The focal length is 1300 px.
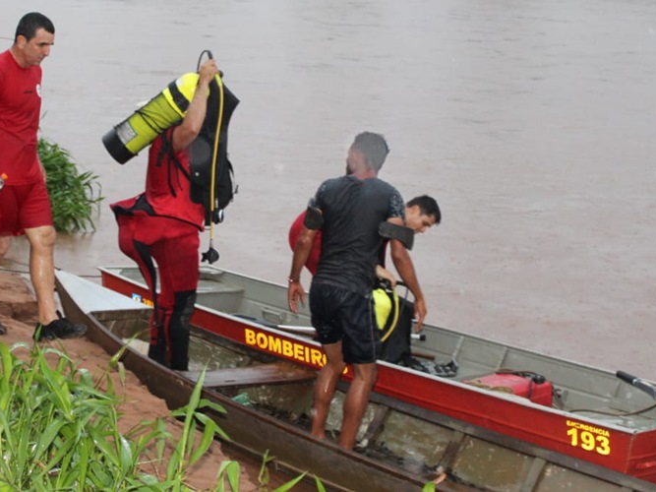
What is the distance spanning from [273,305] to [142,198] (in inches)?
94.1

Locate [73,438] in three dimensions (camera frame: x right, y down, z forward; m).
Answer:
(-0.99, 0.75, 5.08)

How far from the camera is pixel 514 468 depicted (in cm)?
668

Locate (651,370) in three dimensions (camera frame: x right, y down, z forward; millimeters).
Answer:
(2483, 955, 9904)

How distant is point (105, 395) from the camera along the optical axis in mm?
5658

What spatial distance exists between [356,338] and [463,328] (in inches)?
165

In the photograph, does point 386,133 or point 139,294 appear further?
point 386,133

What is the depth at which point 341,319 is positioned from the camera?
6.63 meters

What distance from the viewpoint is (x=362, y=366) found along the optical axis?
673 cm

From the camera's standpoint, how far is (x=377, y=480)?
255 inches

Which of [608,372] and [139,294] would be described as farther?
[139,294]

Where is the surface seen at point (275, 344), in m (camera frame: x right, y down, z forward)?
(-0.31, 0.59, 7.75)

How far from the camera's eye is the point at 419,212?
7231 millimetres

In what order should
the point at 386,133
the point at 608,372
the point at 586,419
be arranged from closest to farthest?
the point at 586,419, the point at 608,372, the point at 386,133

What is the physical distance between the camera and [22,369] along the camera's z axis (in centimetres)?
555

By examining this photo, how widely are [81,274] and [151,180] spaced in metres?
4.56

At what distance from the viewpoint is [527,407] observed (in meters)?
6.55

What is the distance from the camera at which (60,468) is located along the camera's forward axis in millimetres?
5066

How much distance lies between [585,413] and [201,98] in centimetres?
279

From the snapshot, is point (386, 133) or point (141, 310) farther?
point (386, 133)

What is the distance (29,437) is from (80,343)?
2.48m

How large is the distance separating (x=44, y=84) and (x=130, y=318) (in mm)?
13236

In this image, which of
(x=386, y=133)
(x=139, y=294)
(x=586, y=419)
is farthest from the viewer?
(x=386, y=133)
